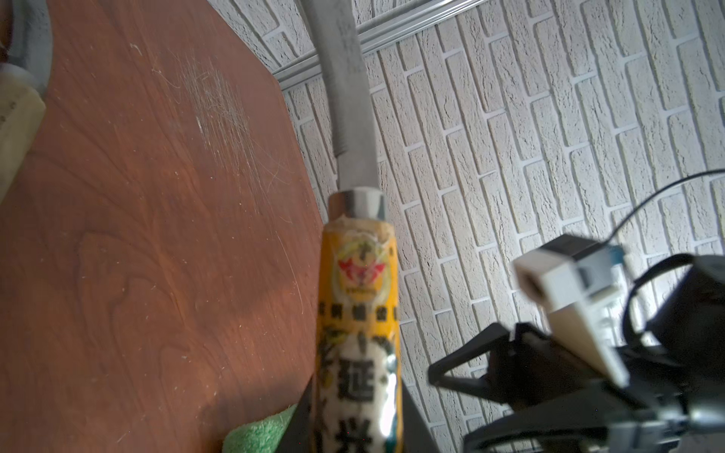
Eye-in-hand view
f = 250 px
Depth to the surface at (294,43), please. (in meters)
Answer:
0.526 m.
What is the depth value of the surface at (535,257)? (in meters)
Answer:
0.181 m.
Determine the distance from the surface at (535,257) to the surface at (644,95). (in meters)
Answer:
0.641 m.
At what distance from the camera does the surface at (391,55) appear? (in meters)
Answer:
0.578 m.
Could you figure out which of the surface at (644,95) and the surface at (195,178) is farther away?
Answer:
The surface at (644,95).
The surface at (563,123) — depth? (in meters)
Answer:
0.547 m.
